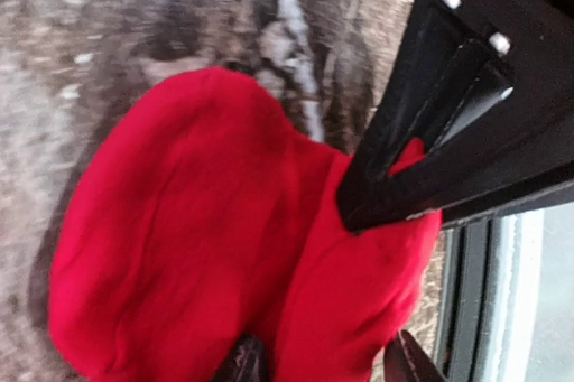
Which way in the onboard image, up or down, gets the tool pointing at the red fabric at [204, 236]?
Up
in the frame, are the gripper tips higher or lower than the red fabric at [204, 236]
Lower
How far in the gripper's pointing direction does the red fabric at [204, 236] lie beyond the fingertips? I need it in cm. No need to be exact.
1 cm
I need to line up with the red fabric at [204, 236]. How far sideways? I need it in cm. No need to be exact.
Left 3 cm
